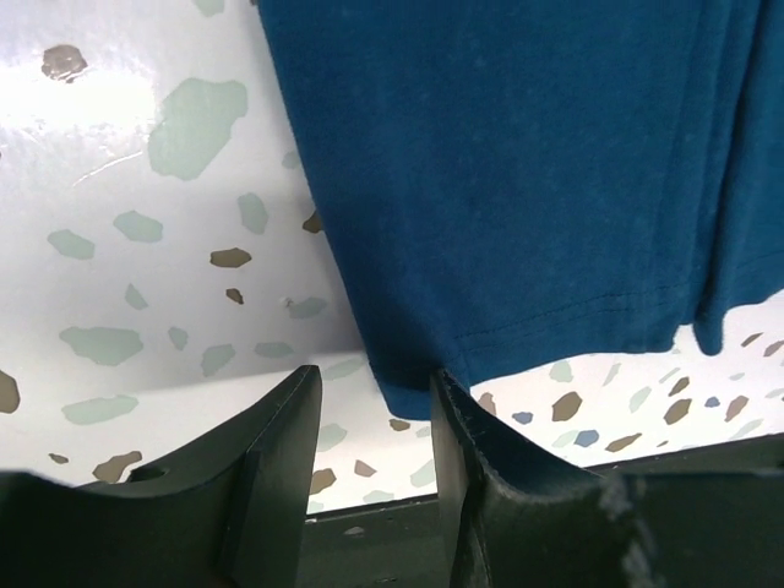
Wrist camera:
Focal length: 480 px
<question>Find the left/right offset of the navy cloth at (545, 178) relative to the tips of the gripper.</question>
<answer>For the navy cloth at (545, 178): 4.8 centimetres right.</answer>
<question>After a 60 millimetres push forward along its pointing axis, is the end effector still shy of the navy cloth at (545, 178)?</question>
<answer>no</answer>
